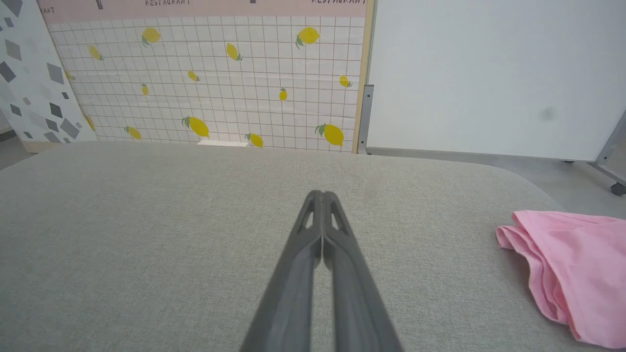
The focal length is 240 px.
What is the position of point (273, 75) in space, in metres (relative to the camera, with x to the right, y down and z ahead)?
(-0.150, -0.373, 0.903)

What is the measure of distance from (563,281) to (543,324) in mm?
43

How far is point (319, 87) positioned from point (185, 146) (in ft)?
1.829

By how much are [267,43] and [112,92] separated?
73.9cm

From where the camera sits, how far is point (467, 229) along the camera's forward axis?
0.308 m

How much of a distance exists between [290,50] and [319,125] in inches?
11.61

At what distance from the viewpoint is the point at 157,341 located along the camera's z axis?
199 millimetres

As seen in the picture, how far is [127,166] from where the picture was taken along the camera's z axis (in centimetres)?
42.7

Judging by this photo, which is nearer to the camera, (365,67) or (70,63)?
(365,67)

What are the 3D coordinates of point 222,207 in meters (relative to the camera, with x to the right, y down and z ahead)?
(-0.125, 0.045, 0.332)

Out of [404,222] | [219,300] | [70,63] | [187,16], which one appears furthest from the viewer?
[70,63]

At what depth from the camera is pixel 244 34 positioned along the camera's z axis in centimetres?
84.2

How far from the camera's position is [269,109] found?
97.7cm

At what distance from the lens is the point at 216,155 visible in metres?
0.470

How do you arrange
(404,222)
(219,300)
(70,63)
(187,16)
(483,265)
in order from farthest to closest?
(70,63) → (187,16) → (404,222) → (483,265) → (219,300)

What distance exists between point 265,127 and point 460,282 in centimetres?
90.8

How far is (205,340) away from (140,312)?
0.072m

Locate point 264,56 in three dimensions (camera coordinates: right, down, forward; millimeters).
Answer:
(-178, -429, 873)

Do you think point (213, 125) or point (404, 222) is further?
point (213, 125)

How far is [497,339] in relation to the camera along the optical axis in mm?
198

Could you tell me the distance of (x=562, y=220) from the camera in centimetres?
27.1

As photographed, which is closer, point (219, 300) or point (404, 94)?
point (219, 300)

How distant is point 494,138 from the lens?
3.598 ft
